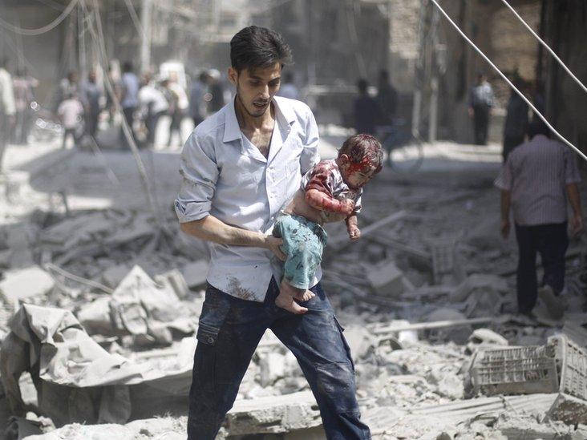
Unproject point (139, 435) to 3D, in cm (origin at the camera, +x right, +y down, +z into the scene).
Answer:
(-72, 101, 384)

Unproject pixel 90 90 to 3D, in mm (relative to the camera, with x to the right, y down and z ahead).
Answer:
(-4103, -2622, 16557)

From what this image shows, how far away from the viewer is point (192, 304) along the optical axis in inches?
257

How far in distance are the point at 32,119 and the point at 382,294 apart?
14.6 m

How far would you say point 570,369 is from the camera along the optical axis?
422 cm

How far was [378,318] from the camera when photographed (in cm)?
653

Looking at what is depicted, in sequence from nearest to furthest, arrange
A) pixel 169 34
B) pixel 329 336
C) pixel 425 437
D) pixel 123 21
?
pixel 329 336, pixel 425 437, pixel 123 21, pixel 169 34

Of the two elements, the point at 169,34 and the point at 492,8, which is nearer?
the point at 492,8

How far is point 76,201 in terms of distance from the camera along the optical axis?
11.4m

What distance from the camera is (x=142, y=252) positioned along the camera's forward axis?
830 centimetres

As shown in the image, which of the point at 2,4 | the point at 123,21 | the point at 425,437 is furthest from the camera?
the point at 123,21

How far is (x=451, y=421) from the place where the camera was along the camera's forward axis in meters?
4.06

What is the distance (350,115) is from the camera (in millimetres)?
17333

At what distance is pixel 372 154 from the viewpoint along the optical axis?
9.37 feet

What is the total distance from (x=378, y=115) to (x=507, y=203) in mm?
7527

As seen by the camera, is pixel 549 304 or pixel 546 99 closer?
pixel 549 304

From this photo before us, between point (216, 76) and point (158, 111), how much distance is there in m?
1.46

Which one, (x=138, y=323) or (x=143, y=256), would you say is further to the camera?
(x=143, y=256)

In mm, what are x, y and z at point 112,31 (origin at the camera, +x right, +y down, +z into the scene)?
(-6035, -6290, 27373)

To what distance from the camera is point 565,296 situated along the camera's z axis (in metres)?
6.52

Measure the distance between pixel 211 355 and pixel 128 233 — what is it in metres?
5.94

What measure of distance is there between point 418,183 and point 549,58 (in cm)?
270

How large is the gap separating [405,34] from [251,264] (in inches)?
795
